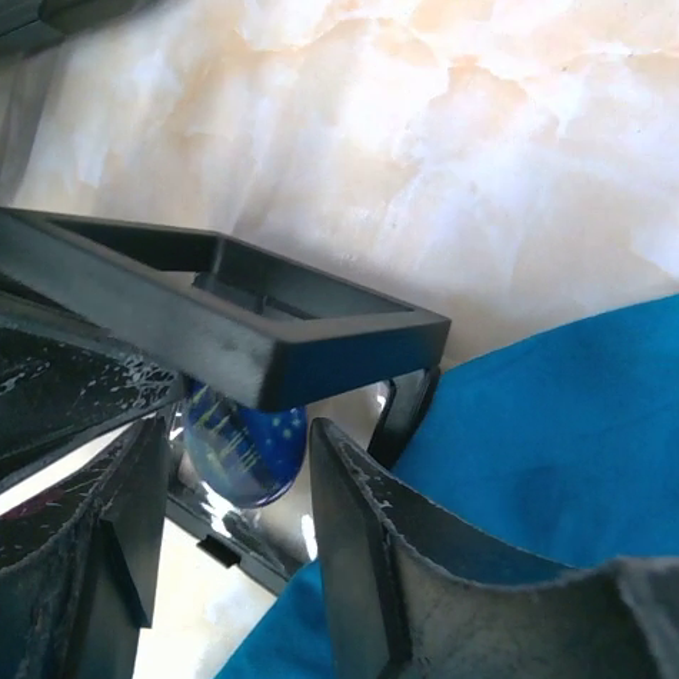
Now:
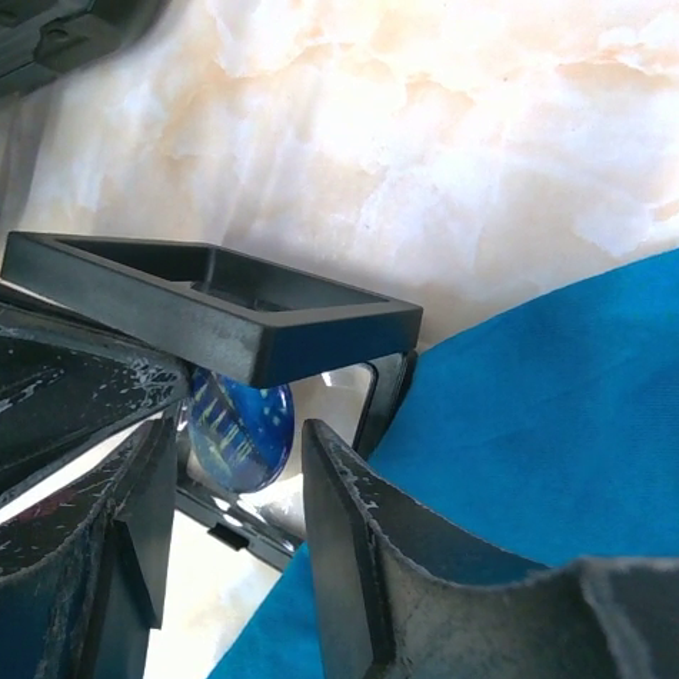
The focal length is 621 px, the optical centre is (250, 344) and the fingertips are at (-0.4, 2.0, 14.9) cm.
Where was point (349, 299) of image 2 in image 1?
[369, 307]
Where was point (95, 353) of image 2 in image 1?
[84, 347]
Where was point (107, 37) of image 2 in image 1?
out of view
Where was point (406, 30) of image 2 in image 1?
[454, 7]
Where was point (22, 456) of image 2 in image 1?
out of view
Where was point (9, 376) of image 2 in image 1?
out of view
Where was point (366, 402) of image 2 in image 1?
[381, 417]
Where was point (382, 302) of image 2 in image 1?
[405, 311]
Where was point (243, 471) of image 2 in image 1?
[245, 483]
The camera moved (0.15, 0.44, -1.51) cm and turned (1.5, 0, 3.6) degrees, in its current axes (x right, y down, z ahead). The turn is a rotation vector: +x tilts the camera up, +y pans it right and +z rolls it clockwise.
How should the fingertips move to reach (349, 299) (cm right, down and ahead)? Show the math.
In image 1: (369, 307)
Lens distortion: small
With the camera's turn undone = (369, 307) rotated by (-1.5, 0, -3.6) degrees = (367, 316)
Shift in x = 367 − 349 = 18 px
Pixels from centre = 367 − 250 = 117 px
Depth = (focal length × move right − pixels from centre × move ahead) / shift = (621 × 0.15 − 117 × (-1.51)) / 18 = (93.15 − (-176.67)) / 18 = 269.82 / 18 = 15.0 cm
Right of the camera = (x − centre x) × depth / focal length = (349 − 250) × 15.0 / 621 = 2.4 cm
Down from the camera = (y − centre y) × depth / focal length = (299 − 344) × 15.0 / 621 = -1.1 cm
Offset = (right, down, depth) − fingertips = (2.4, -1.1, 15.0) − (-0.4, 2.0, 14.9) = (2.8, -3.1, 0.1) cm
If I closed now, would that point be between the fingertips? no
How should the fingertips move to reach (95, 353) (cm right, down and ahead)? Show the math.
In image 1: (84, 347)
Lens distortion: small
With the camera's turn undone = (84, 347) rotated by (-1.5, 0, -3.6) degrees = (85, 374)
Shift in y = 374 − 353 = 21 px
Pixels from centre = 374 − 344 = 30 px
Depth = (focal length × move down − pixels from centre × move ahead) / shift = (621 × 0.44 − 30 × (-1.51)) / 21 = (273.24 − (-45.3)) / 21 = 318.54 / 21 = 15.2 cm
Right of the camera = (x − centre x) × depth / focal length = (95 − 250) × 15.2 / 621 = -3.8 cm
Down from the camera = (y − centre y) × depth / focal length = (353 − 344) × 15.2 / 621 = 0.2 cm
Offset = (right, down, depth) − fingertips = (-3.8, 0.2, 15.2) − (-0.4, 2.0, 14.9) = (-3.4, -1.8, 0.3) cm
If I closed now, would that point be between the fingertips? no
